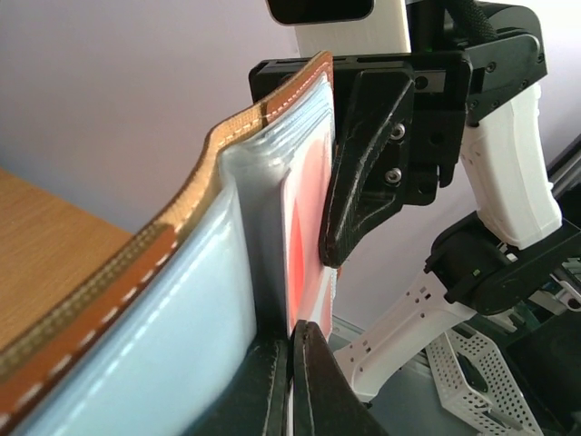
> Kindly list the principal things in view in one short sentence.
The view contains a brown stitched item with clear plastic layers, black gripper parts, a white and black robot arm, and a pale perforated basket.
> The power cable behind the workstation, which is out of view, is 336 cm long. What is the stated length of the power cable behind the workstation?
336 cm
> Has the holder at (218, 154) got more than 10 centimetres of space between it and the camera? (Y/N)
N.
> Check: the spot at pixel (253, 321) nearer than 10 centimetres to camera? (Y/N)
Y.
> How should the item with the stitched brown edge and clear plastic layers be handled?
Grip gently; avoid tearing the plastic.
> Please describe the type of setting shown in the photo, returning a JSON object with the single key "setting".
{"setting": "indoor robotics workspace"}
